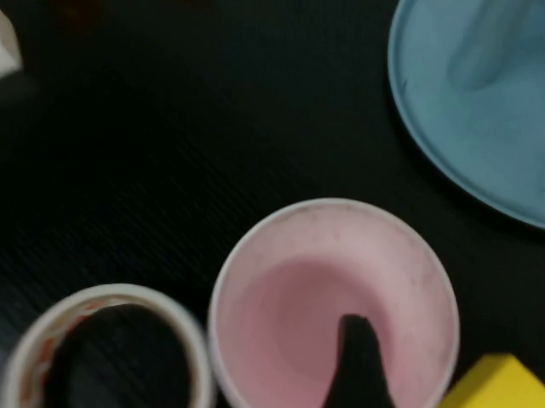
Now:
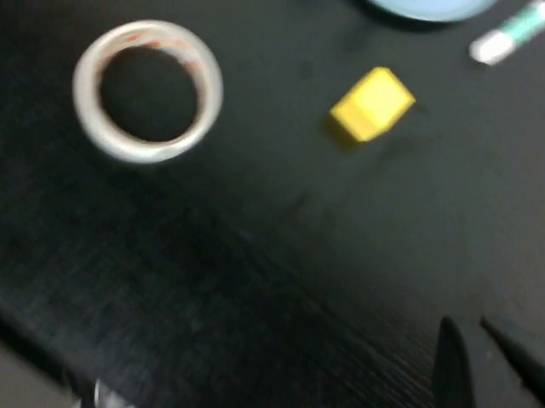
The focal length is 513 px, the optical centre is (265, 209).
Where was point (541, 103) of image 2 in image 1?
out of view
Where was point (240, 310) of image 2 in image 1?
out of view
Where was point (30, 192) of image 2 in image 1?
out of view
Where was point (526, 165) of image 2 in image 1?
out of view
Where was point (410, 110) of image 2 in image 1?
out of view
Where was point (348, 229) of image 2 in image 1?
out of view
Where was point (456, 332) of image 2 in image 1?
on the gripper
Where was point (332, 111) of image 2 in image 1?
out of view
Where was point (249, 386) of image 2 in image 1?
out of view
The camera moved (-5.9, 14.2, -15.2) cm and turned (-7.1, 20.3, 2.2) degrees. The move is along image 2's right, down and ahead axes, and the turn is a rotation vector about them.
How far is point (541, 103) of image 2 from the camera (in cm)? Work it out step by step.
Same point in image 1: out of view, so can't triangulate
Depth by eye ≈ 44.1 cm
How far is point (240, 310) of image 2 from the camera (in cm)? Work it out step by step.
Same point in image 1: out of view, so can't triangulate
Depth by eye ≈ 34.0 cm
